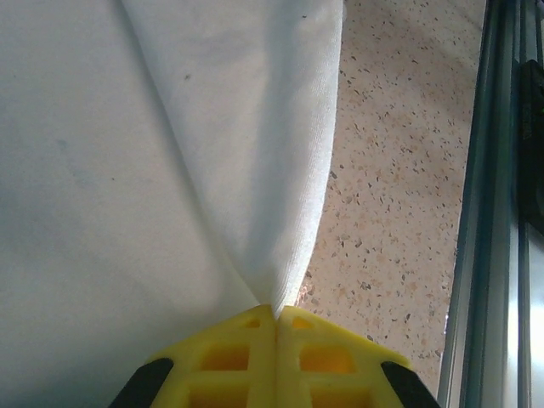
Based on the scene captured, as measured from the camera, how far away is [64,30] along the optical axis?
0.105 metres

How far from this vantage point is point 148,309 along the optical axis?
0.091m

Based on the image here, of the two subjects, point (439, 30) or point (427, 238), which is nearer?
point (427, 238)

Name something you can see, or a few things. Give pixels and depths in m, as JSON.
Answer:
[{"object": "shirt", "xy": [128, 170], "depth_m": 0.100}]

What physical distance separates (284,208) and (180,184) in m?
0.036

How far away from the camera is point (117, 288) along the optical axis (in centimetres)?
8.9

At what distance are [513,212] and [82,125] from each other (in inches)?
9.47

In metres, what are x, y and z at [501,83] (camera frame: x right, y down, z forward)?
(0.197, -0.103, 0.281)

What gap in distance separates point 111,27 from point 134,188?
59 mm

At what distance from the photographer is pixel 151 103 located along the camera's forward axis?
11.1 centimetres

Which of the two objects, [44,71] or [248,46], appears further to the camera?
[248,46]

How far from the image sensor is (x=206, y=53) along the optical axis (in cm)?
13.2

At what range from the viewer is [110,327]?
85 millimetres

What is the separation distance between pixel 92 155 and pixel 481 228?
199mm

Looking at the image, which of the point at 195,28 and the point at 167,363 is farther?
the point at 195,28

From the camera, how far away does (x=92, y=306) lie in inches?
3.33

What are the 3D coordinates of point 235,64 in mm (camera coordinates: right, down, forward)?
(-15, -58, 136)

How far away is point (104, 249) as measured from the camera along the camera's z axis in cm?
8.9
